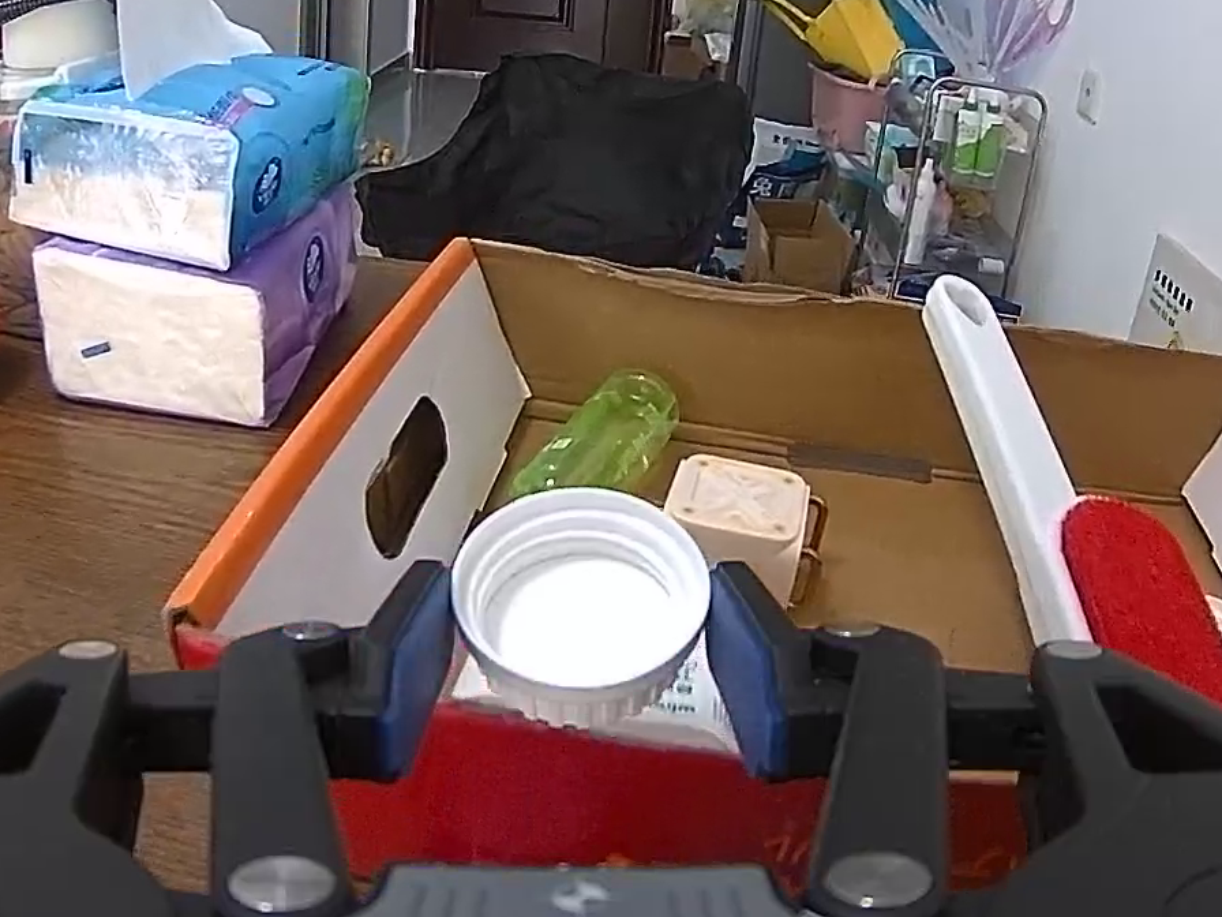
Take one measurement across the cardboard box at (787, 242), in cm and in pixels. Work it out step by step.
Actual span ≈ 23.1 cm
Edge pixels: (748, 237), (852, 252)
Span in the image = √((852 − 748)² + (252 − 237)²) = 105 px
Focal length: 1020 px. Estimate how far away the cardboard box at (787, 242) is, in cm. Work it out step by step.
Depth = focal length × actual span / span in the image = 1020 × 23.1 / 105 = 224.4 cm
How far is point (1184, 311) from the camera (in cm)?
124.5
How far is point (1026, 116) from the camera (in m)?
1.806
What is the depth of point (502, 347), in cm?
38.7
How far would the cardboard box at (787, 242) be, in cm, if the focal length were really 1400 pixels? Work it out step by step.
Depth = focal length × actual span / span in the image = 1400 × 23.1 / 105 = 308.0 cm
